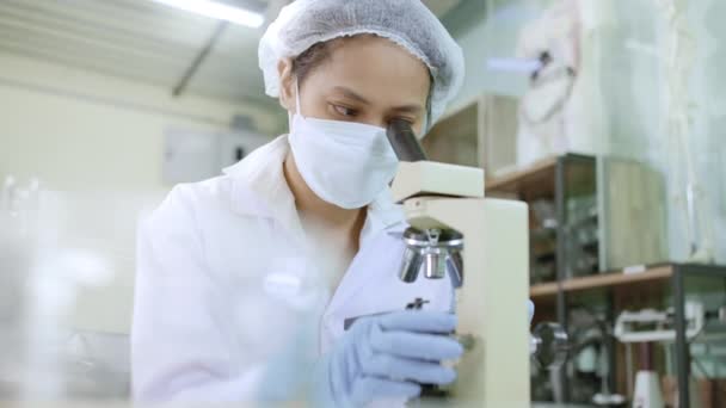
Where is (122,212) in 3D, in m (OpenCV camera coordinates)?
(-0.24, 0.01, 0.71)

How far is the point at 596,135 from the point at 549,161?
0.17 meters

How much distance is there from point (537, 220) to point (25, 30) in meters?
1.80

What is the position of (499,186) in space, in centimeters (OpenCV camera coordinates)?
(40, -5, 205)

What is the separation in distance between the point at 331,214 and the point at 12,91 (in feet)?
1.24

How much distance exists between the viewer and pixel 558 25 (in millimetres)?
2025

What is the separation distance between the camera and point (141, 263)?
691 millimetres

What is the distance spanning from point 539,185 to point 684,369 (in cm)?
78

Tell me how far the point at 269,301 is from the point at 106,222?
18 centimetres

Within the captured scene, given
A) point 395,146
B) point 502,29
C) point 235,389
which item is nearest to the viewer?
point 235,389

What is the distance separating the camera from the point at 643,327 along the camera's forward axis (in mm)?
1859

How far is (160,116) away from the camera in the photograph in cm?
74

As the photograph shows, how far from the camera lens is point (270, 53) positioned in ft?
2.62

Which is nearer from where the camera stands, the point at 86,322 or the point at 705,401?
the point at 86,322

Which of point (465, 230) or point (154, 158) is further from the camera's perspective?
point (154, 158)

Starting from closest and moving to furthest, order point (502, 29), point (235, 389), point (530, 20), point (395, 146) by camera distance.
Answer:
1. point (235, 389)
2. point (395, 146)
3. point (502, 29)
4. point (530, 20)

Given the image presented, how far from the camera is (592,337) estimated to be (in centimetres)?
207

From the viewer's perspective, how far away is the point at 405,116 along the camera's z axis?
780mm

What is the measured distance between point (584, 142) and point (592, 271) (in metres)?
0.37

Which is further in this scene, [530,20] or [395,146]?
[530,20]

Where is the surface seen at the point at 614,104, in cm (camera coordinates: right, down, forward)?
(73, -29, 203)

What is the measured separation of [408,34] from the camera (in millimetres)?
808

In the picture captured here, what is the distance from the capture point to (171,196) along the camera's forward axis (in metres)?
0.73
